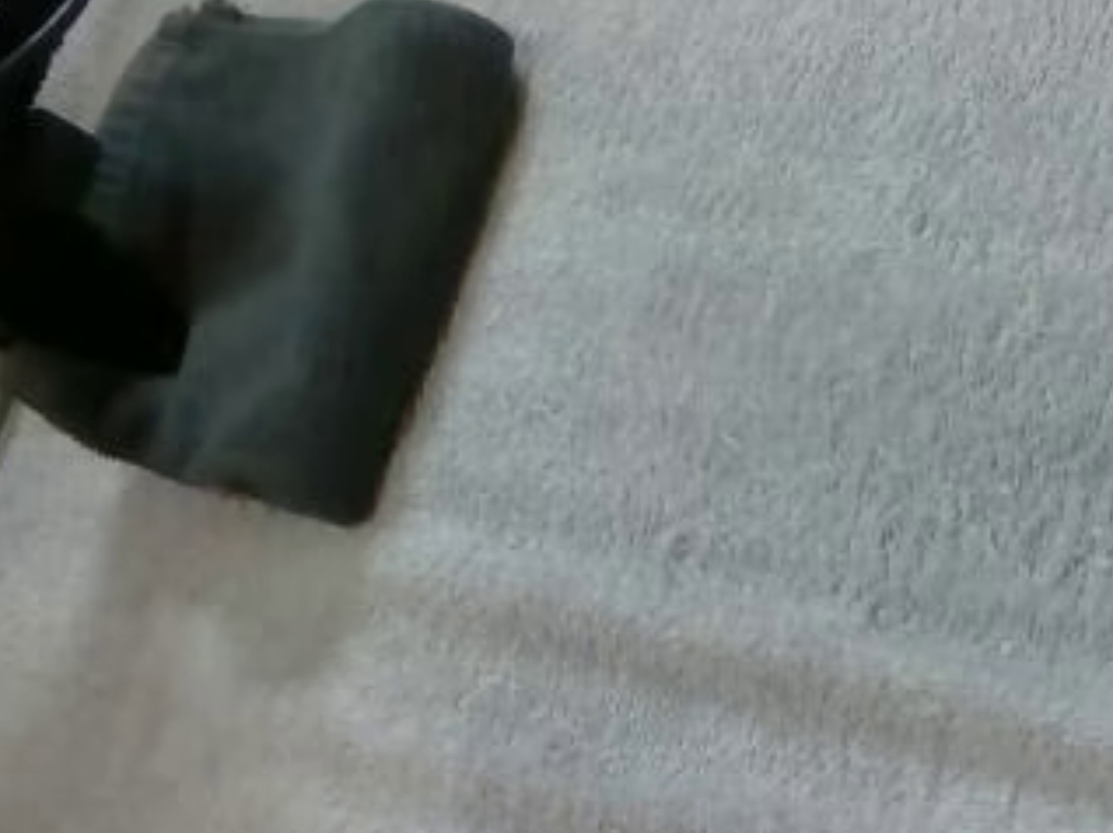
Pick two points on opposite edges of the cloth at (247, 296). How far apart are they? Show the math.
Physical span ≈ 14.0 cm
Opposite edges: (182, 477), (354, 7)
Apparent span = √((354 - 182)² + (477 - 7)²) = 500 px
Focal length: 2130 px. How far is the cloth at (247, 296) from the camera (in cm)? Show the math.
Depth = focal length × physical span / apparent span = 2130 × 14.0 / 500 = 59.6 cm
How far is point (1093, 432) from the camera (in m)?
0.44
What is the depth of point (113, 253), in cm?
60.6
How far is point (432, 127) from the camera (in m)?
0.58
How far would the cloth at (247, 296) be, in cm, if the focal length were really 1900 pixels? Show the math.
Depth = focal length × physical span / apparent span = 1900 × 14.0 / 500 = 53.2 cm
